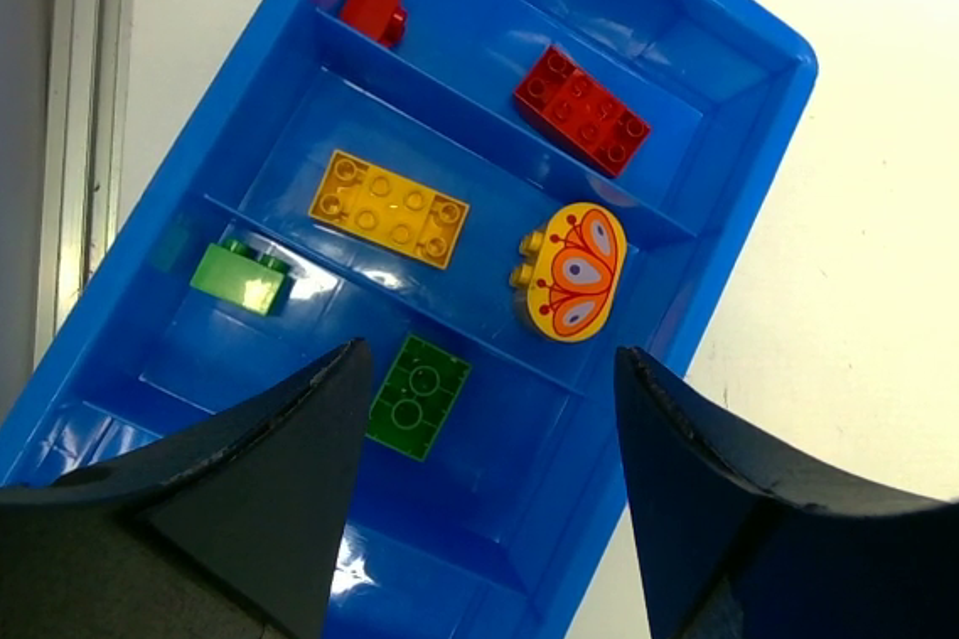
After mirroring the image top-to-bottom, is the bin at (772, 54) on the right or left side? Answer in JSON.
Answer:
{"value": "right"}
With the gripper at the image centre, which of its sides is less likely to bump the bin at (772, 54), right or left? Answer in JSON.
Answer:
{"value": "left"}
